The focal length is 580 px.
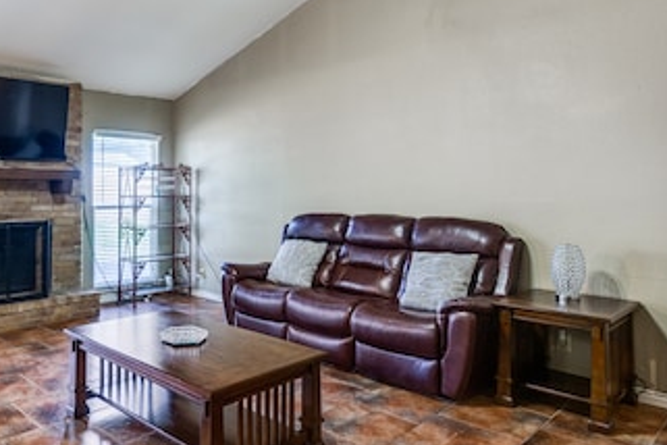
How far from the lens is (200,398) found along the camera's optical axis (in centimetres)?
235

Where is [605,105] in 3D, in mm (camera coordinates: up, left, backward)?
(742, -1635, -3969)

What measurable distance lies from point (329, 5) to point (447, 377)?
3309mm

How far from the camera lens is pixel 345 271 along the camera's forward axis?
4.76 meters

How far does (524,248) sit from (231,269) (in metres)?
2.23

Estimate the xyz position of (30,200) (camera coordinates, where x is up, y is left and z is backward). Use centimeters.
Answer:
(21, 294, -520)

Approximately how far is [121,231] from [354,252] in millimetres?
2805

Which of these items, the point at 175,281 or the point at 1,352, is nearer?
the point at 1,352

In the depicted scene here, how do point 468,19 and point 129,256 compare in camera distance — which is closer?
point 468,19

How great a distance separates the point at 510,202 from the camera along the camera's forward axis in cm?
439

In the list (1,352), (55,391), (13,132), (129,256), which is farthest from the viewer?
(129,256)

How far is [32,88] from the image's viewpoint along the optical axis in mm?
5016

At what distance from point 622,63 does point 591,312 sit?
155 cm

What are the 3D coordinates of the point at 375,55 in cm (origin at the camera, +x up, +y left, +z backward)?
(140, -31, -495)

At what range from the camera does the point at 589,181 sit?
4066mm

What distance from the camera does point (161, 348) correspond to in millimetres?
2878

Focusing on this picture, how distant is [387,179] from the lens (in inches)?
196

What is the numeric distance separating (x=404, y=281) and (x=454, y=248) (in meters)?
0.43

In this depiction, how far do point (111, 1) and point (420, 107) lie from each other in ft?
8.57

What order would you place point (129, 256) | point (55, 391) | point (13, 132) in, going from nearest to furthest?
point (55, 391), point (13, 132), point (129, 256)

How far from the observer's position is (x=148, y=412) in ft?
9.38

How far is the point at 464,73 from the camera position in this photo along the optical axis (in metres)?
4.51
